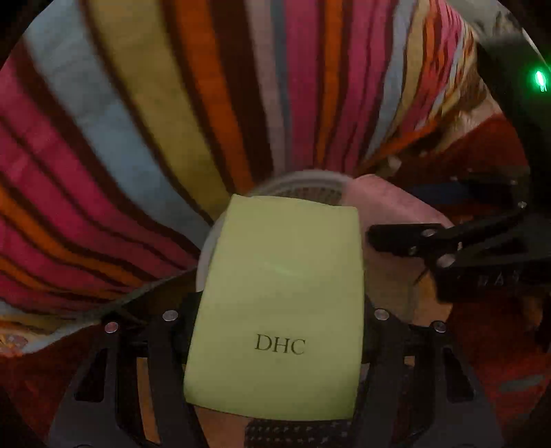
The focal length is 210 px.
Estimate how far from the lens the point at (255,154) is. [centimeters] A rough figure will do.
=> 18 cm.
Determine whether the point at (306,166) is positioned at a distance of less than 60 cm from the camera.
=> Yes.
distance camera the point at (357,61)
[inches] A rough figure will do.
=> 6 in.
